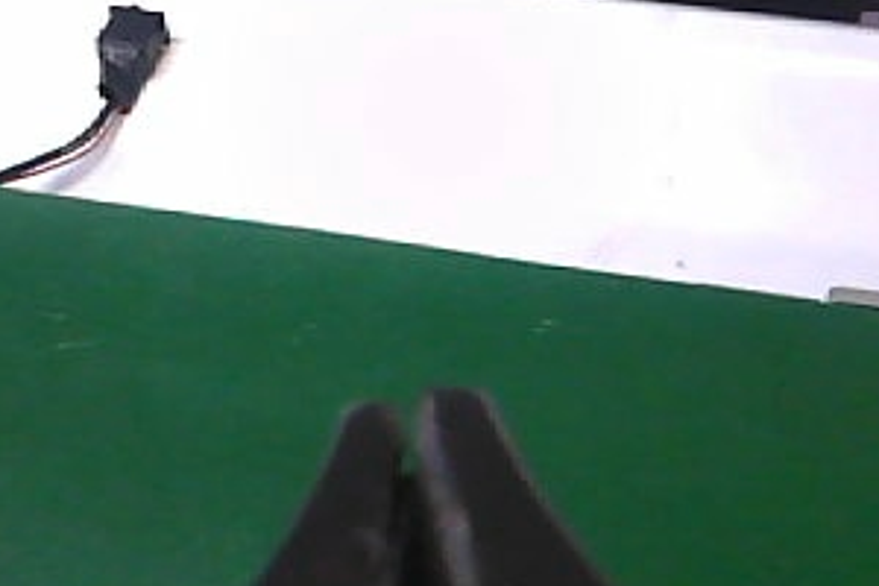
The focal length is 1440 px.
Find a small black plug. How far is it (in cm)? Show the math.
Location: (133, 42)
Endpoints: (105, 102), (148, 9)
Span in the image = sqrt((148 - 105)^2 + (102 - 9)^2) = 102 px
True span: about 3.8 cm
Distance = focal length * true span / span in the image = 1440 * 3.8 / 102 = 53.6 cm
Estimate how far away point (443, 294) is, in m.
0.36
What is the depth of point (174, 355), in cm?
35.1
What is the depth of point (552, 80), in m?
0.50
